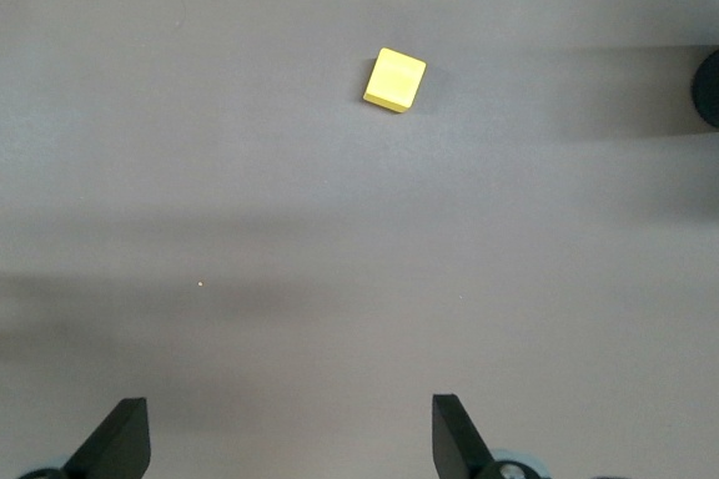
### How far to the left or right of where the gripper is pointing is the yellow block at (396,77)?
About 9.1 centimetres to the right.

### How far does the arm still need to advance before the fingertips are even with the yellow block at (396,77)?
Roughly 36.5 centimetres.

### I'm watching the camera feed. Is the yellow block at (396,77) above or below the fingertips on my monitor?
The yellow block at (396,77) appears above the fingertips in the frame.

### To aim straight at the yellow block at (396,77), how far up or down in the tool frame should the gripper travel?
Nudge it 17.7 centimetres up.

